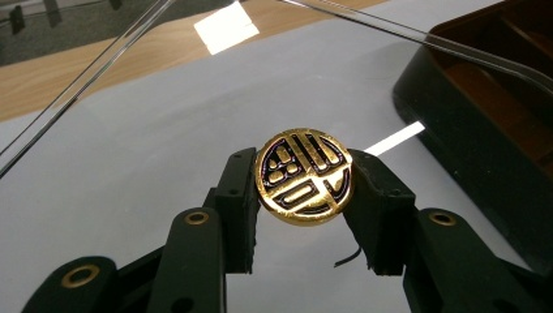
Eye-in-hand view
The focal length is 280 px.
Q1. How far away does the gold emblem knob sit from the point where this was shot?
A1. 0.092 metres

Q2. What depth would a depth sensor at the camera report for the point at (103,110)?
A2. 0.246 metres

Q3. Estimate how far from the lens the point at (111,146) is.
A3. 0.231 metres

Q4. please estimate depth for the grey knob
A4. Can't see any grey knob

